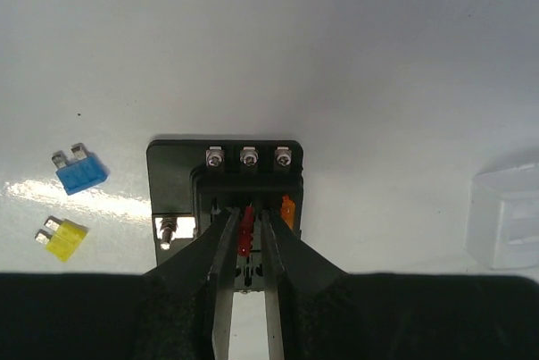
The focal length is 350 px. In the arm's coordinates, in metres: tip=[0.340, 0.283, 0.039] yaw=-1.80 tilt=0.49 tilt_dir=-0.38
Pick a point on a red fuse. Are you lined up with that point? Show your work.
Red fuse: pixel (246, 227)
Where the gripper would land: (242, 215)
Error right in the image ≈ 0.002 m
Error up in the image ≈ -0.005 m
Image right, in the arm's axes = (cos(yaw), sin(yaw)) = (cos(-1.80), sin(-1.80)) = (-0.227, -0.974)
Image up, in the arm's axes = (-sin(yaw), cos(yaw)) = (0.974, -0.227)
Move = error right · image right + error up · image up = 0.002 · (-0.227, -0.974) + (-0.005) · (0.974, -0.227) = (-0.005, -0.001) m
Target = tip + move = (0.340, 0.283) + (-0.005, -0.001) = (0.335, 0.282) m
Distance to move = √((-0.005)² + (-0.001)²) = 0.005 m
Lined up (within 0.02 m)? 0.005 < 0.02, so yes
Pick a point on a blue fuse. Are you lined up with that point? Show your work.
Blue fuse: pixel (84, 173)
Where the gripper would land: (242, 215)
Error right in the image ≈ -0.070 m
Error up in the image ≈ 0.013 m
Image right, in the arm's axes = (cos(yaw), sin(yaw)) = (cos(-1.80), sin(-1.80)) = (-0.227, -0.974)
Image up, in the arm's axes = (-sin(yaw), cos(yaw)) = (0.974, -0.227)
Move = error right · image right + error up · image up = -0.070 · (-0.227, -0.974) + 0.013 · (0.974, -0.227) = (0.029, 0.065) m
Target = tip + move = (0.340, 0.283) + (0.029, 0.065) = (0.369, 0.348) m
Distance to move = √(0.029² + 0.065²) = 0.071 m
Lined up (within 0.02 m)? 0.071 ≥ 0.02, so no
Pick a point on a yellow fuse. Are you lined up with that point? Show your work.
Yellow fuse: pixel (68, 236)
Where the gripper would land: (242, 215)
Error right in the image ≈ -0.083 m
Error up in the image ≈ -0.018 m
Image right, in the arm's axes = (cos(yaw), sin(yaw)) = (cos(-1.80), sin(-1.80)) = (-0.227, -0.974)
Image up, in the arm's axes = (-sin(yaw), cos(yaw)) = (0.974, -0.227)
Move = error right · image right + error up · image up = -0.083 · (-0.227, -0.974) + (-0.018) · (0.974, -0.227) = (0.001, 0.085) m
Target = tip + move = (0.340, 0.283) + (0.001, 0.085) = (0.341, 0.368) m
Distance to move = √(0.001² + 0.085²) = 0.085 m
Lined up (within 0.02 m)? 0.085 ≥ 0.02, so no
